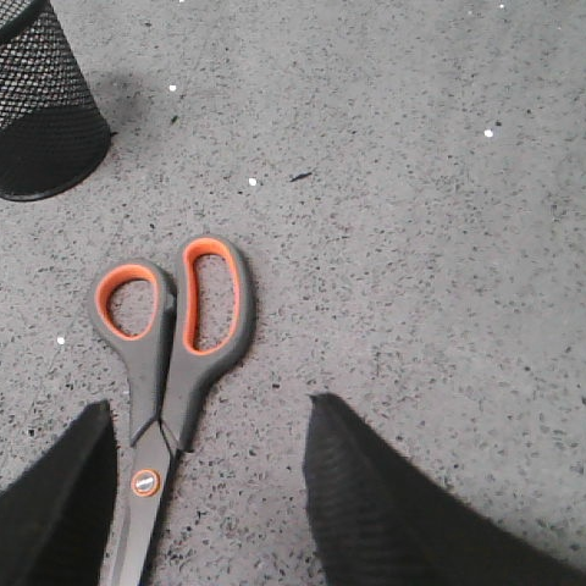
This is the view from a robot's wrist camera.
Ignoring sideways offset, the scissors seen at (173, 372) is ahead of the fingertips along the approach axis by 124 mm.
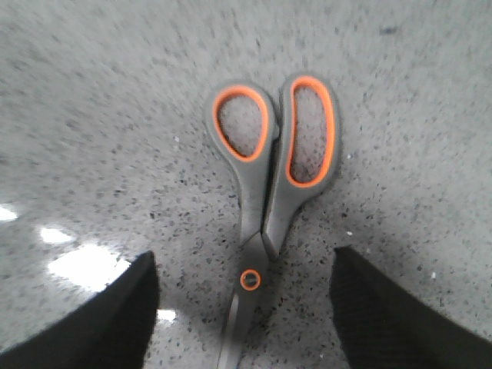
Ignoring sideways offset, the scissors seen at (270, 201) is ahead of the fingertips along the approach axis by 88 mm.
